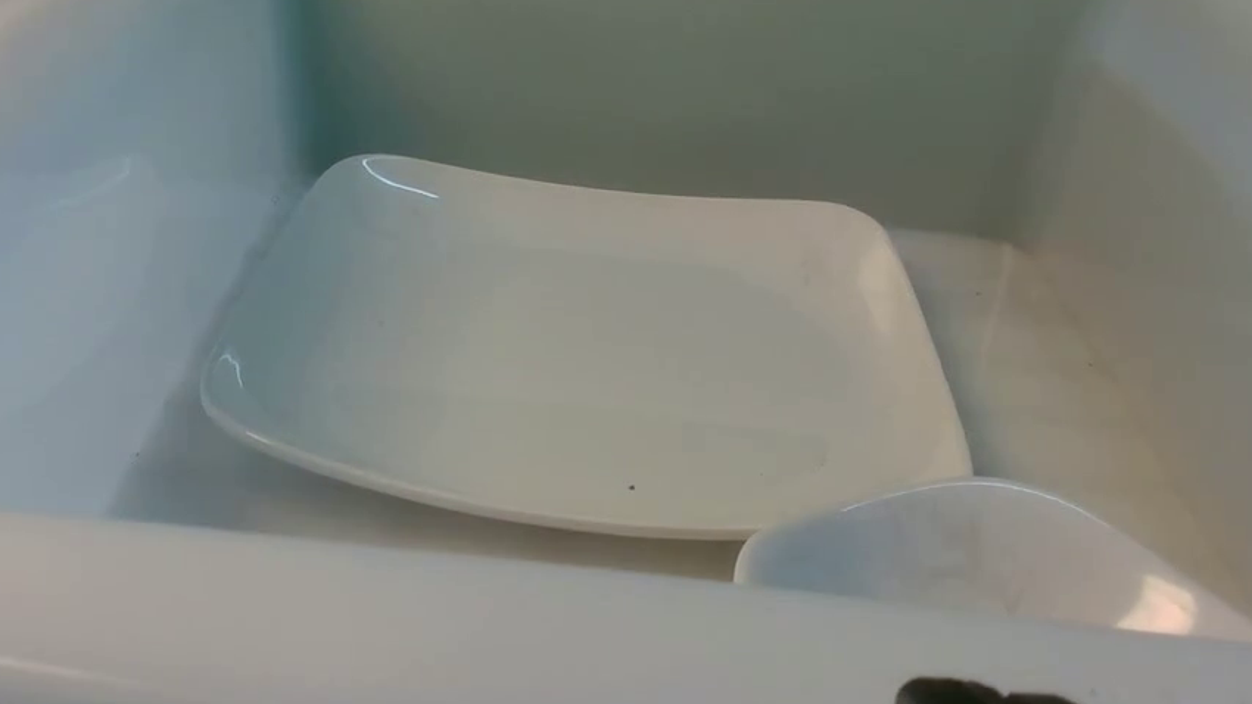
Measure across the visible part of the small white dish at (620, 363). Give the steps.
Real size ≈ 26.2 cm
Opposite edges: (228, 315), (948, 393)
Size in pixels = √((948 − 228)² + (393 − 315)²) = 724 px
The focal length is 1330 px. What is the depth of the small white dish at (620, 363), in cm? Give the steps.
Distance = focal length × real size ÷ size in pixels = 1330 × 26.2 ÷ 724 = 48.1 cm
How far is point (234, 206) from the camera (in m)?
0.51
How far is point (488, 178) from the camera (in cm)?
61.4
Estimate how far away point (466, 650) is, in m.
0.14
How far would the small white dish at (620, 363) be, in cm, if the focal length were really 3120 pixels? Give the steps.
Distance = focal length × real size ÷ size in pixels = 3120 × 26.2 ÷ 724 = 112.9 cm
